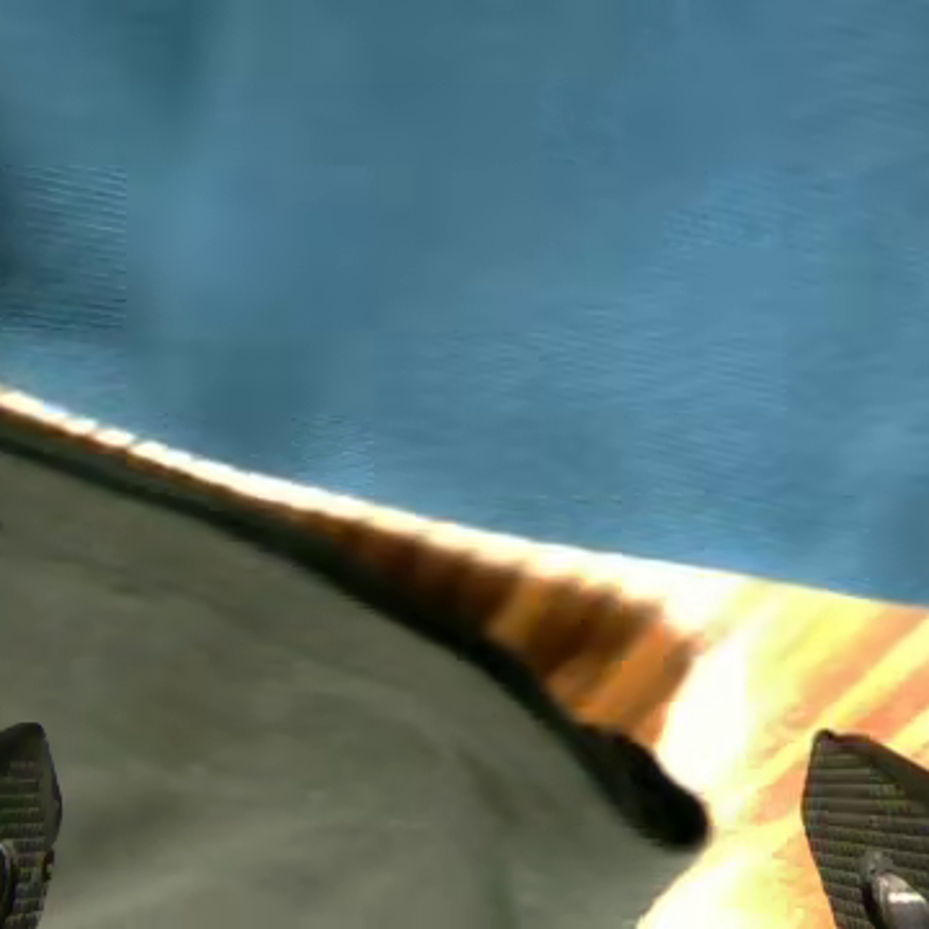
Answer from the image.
pre-approach gripper alignment for the blue shirt at pixel (667, 259) = 23 mm to the right, 54 mm up
the blue shirt at pixel (667, 259) camera range = 88 mm
